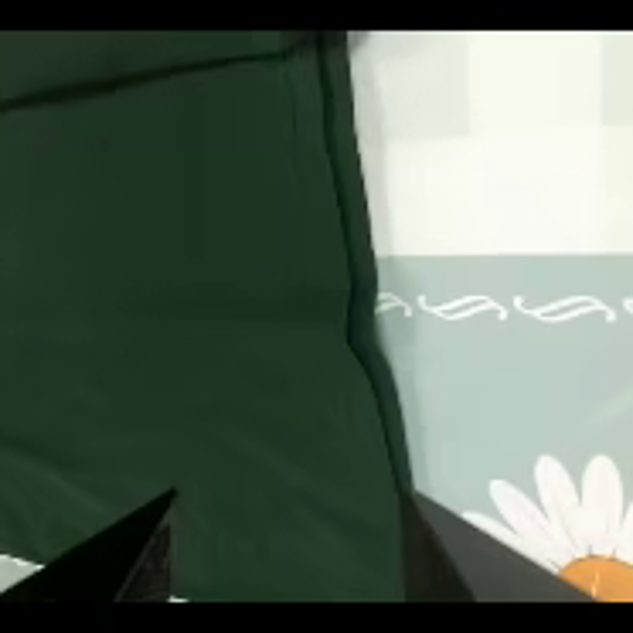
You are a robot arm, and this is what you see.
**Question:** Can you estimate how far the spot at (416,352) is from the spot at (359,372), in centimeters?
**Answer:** 2.8 cm

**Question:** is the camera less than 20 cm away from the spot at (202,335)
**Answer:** No

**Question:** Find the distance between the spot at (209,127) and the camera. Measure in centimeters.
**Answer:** 31.3 cm

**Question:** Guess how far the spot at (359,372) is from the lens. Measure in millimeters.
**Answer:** 326 mm

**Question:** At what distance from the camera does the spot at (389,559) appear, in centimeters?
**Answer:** 35.5 cm

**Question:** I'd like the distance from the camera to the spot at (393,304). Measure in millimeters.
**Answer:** 309 mm

